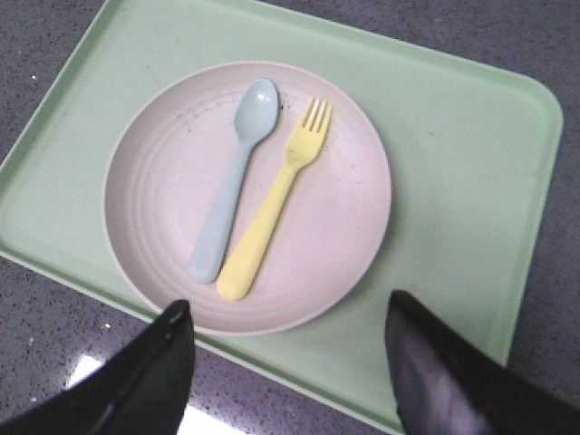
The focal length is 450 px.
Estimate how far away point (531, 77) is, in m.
0.346
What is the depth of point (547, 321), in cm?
29.0
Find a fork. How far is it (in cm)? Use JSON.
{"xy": [236, 276], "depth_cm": 29.9}
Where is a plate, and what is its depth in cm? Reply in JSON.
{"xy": [169, 159], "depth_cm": 33.7}
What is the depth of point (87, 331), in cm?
30.8
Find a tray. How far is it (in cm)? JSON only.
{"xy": [469, 130], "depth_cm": 33.2}
